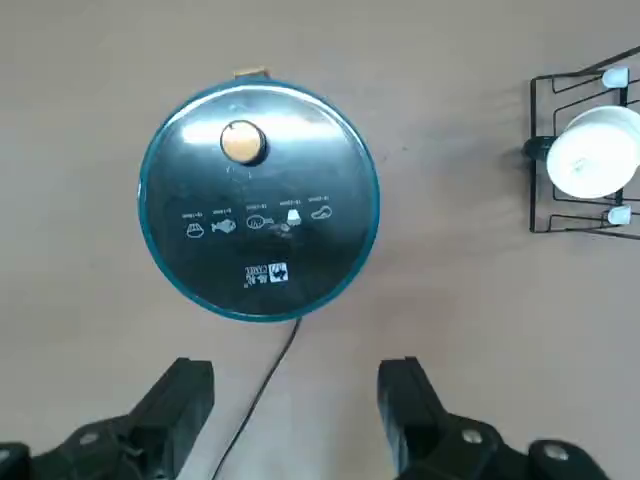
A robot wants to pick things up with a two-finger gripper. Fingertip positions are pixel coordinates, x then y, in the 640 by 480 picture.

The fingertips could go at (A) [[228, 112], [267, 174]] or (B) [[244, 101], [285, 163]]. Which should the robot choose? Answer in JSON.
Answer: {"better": "A", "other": "slips"}

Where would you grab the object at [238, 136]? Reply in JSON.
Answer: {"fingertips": [[233, 175], [261, 113]]}

